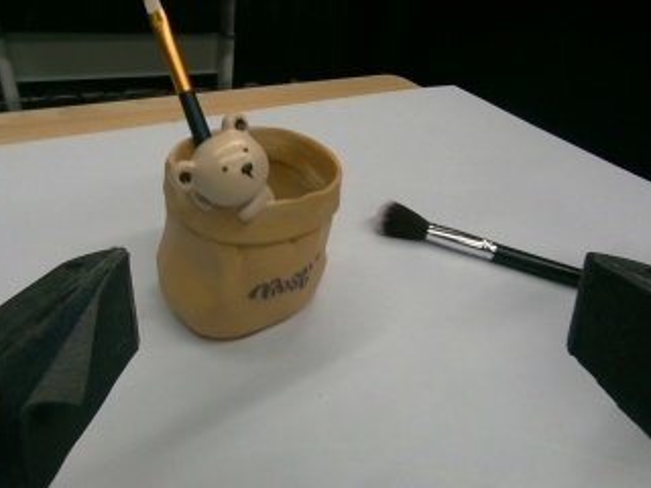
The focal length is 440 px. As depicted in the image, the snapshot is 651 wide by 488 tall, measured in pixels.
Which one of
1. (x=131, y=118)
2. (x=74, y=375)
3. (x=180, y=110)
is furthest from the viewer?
(x=180, y=110)

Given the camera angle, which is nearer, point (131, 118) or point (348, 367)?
point (348, 367)

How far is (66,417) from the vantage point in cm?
6.4

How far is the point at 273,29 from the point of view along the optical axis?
203.2 centimetres

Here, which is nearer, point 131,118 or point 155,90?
point 131,118

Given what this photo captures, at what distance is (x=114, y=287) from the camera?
7.7 centimetres

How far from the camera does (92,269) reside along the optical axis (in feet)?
0.242

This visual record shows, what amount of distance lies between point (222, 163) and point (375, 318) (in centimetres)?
13.0

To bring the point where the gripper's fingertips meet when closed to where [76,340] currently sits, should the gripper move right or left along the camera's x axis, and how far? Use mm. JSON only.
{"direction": "left", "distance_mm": 44}

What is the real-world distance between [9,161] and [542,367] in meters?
0.353

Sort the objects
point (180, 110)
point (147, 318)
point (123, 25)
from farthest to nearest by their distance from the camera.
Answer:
point (123, 25)
point (180, 110)
point (147, 318)

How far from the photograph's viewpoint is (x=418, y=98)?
53.3 centimetres

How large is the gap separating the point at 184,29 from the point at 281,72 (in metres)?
0.760

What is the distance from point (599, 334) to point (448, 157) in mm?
357

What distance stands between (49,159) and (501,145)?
1.354ft

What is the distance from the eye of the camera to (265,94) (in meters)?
0.506

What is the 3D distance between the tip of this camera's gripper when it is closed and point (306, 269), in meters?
0.093

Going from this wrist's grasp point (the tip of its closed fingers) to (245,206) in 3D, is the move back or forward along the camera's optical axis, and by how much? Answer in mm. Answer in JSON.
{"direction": "forward", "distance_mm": 49}

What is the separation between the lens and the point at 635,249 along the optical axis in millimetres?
351

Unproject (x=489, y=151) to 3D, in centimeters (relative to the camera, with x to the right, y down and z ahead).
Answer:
(16.3, -9.3, 44.8)

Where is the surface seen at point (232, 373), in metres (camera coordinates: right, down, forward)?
(-0.042, 0.058, 0.197)

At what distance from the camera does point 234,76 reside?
2083mm

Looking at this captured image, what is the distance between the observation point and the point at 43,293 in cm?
6.6

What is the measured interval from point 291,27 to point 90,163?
2023 millimetres

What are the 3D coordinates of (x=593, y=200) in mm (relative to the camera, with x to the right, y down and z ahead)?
(240, -39, 405)

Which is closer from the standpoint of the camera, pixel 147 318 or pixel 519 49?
pixel 147 318

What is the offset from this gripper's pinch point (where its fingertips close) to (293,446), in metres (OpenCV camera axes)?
(-0.018, 0.074, 0.063)
